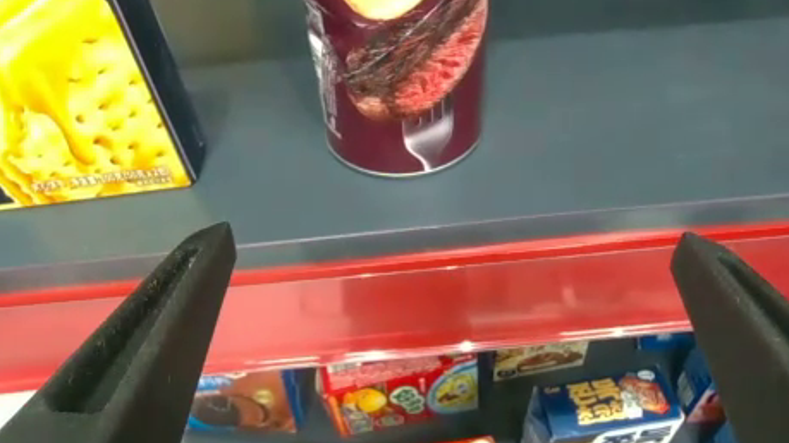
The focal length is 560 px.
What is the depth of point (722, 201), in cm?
20.0
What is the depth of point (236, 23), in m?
0.307
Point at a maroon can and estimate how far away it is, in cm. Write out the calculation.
Pixel: (394, 67)
Edge pixels: (317, 70), (483, 70)
Size in the image = 483 - 317 = 166 px
Actual size ≈ 5.9 cm
Distance from the camera = focal length · actual size / size in the image = 560 · 5.9 / 166 = 19.9 cm
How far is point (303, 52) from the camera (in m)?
0.285
